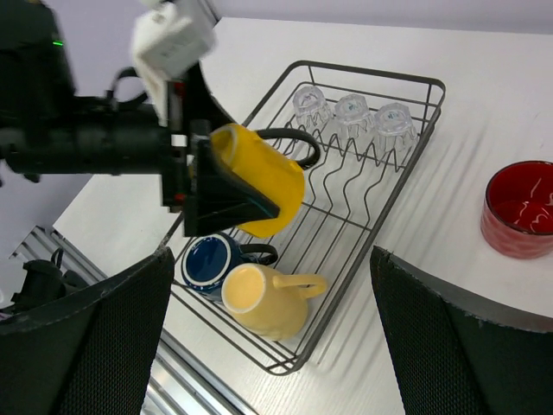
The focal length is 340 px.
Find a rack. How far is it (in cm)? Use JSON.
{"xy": [334, 194], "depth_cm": 53.2}
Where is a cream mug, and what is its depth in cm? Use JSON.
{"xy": [263, 298], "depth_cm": 36.0}
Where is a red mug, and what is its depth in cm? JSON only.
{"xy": [517, 213], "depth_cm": 41.2}
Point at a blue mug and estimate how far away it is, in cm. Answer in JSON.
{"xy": [212, 257], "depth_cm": 43.2}
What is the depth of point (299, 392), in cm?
41.8
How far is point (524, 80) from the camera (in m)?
0.504
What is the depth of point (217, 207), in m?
0.273
